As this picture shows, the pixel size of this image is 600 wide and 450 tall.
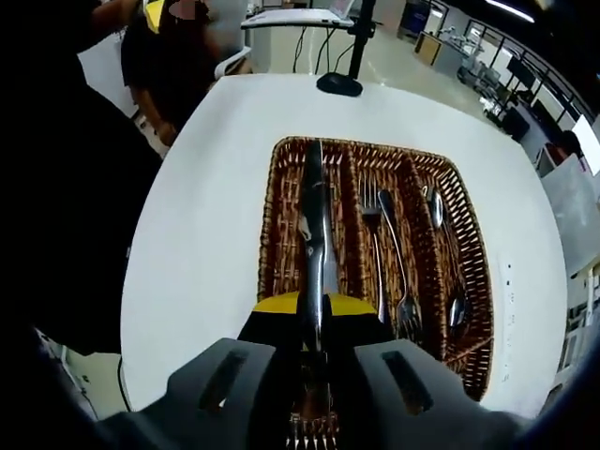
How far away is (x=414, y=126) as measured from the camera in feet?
1.139

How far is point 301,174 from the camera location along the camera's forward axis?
0.837ft

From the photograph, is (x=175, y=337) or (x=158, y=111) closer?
(x=175, y=337)

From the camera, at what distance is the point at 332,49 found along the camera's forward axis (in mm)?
2756

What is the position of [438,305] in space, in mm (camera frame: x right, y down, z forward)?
(127, 96, 150)

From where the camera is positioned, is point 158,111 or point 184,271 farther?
point 158,111

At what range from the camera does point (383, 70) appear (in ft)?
8.026

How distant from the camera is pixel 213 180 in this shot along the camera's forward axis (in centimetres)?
24.8

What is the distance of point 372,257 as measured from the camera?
206 millimetres

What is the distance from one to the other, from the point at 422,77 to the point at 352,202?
3965 mm

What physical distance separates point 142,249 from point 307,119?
331 millimetres

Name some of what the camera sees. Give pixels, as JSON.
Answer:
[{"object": "tray", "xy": [272, 234]}, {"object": "silver knife", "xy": [314, 217]}]

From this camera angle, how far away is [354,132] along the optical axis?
1.022 feet

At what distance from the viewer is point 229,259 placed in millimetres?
200

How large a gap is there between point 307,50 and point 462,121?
3.376 meters

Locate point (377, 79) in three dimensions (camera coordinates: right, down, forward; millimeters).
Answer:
(944, -1818, 2236)

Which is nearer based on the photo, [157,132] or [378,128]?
[378,128]

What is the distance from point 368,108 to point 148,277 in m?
0.470
